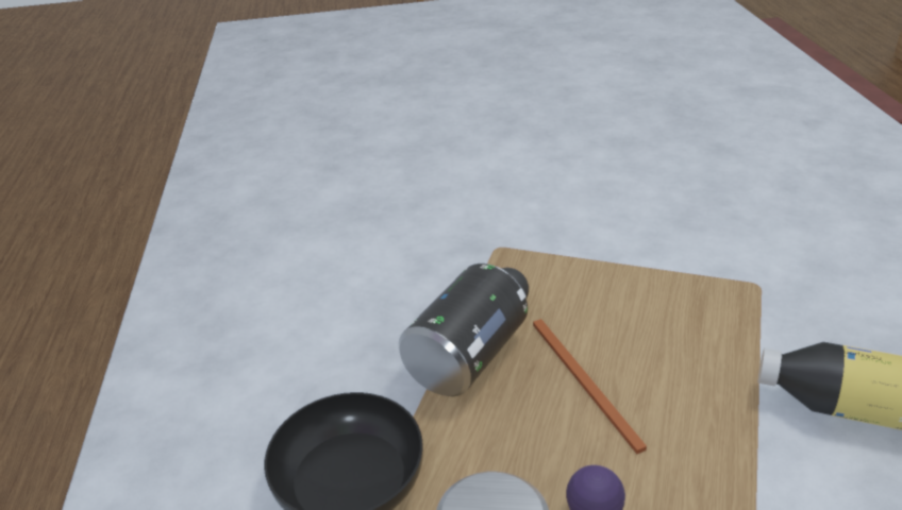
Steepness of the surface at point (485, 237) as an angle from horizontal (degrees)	0 degrees
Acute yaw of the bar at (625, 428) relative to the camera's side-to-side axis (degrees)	67 degrees
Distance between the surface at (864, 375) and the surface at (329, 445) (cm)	42.5 cm
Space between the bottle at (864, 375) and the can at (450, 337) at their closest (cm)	20.4 cm
